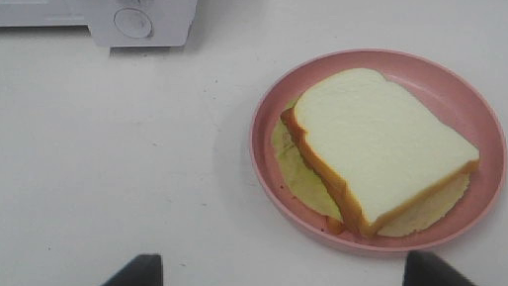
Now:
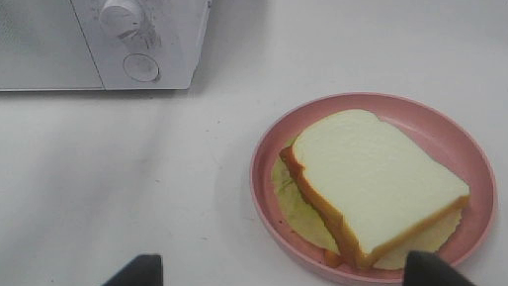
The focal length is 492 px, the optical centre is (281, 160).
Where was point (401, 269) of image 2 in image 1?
[406, 236]
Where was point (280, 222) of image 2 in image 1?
[281, 187]
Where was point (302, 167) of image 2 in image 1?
[304, 131]
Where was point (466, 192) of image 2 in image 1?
[476, 157]
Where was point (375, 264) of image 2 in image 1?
[379, 232]
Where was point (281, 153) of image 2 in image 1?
[282, 116]
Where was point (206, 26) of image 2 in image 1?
out of view
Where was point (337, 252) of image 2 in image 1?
[340, 220]
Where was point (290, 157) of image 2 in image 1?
[291, 120]
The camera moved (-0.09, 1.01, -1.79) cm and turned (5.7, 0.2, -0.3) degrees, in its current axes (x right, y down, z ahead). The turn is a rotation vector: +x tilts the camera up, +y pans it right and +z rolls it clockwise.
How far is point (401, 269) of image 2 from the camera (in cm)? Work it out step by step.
In image 1: (406, 236)
Lens distortion: small
Corrected for the turn = (406, 236) rotated by (-5.7, -0.2, 0.3) degrees = (406, 288)
Disparity in y = 288 - 269 = 19 px
Pixels from centre = 288 - 160 = 128 px
Depth = (focal length × move down - pixels from centre × move ahead) / disparity = (492 × 1.01 - 128 × (-1.79)) / 19 = (496.92 - (-229.12)) / 19 = 726.04 / 19 = 38.2 cm
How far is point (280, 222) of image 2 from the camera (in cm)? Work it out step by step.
In image 1: (281, 187)
Lens distortion: small
Corrected for the turn = (281, 187) rotated by (-5.7, -0.2, 0.3) degrees = (279, 237)
Disparity in y = 237 - 222 = 15 px
Pixels from centre = 237 - 160 = 77 px
Depth = (focal length × move down - pixels from centre × move ahead) / disparity = (492 × 1.01 - 77 × (-1.79)) / 15 = (496.92 - (-137.83)) / 15 = 634.75 / 15 = 42.3 cm
